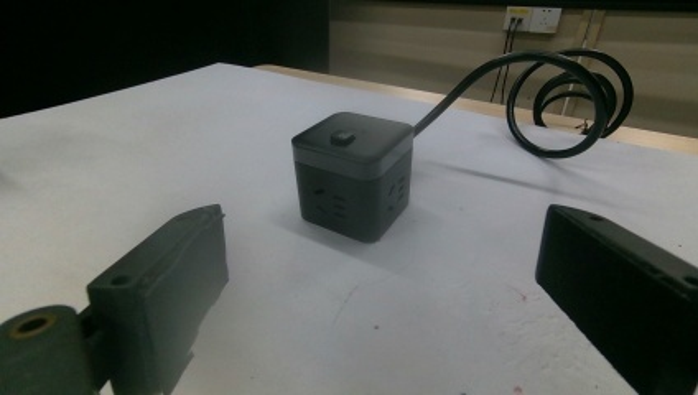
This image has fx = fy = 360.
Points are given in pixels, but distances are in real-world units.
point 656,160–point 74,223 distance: 44.7 centimeters
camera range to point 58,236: 23.4 centimeters
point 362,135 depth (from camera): 21.1 centimeters
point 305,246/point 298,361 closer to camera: point 298,361
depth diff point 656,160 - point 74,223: 4.5 centimeters
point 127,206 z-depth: 26.1 centimeters
